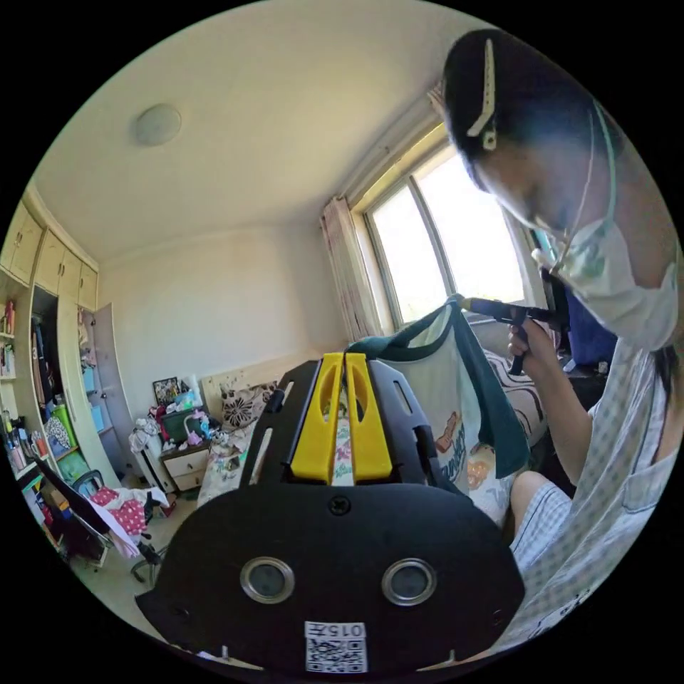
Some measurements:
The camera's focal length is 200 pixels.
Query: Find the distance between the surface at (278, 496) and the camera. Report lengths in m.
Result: 0.047 meters from the camera.
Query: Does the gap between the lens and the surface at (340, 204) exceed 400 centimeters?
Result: no
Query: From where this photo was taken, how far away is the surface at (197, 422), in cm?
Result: It's roughly 152.6 centimeters from the lens.
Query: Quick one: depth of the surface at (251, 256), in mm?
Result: It's about 2155 millimeters away.
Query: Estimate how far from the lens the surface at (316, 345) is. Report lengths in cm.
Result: I'd estimate 247.7 centimeters.
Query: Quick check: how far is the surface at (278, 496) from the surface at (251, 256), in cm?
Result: Around 267.4 centimeters, point to point.
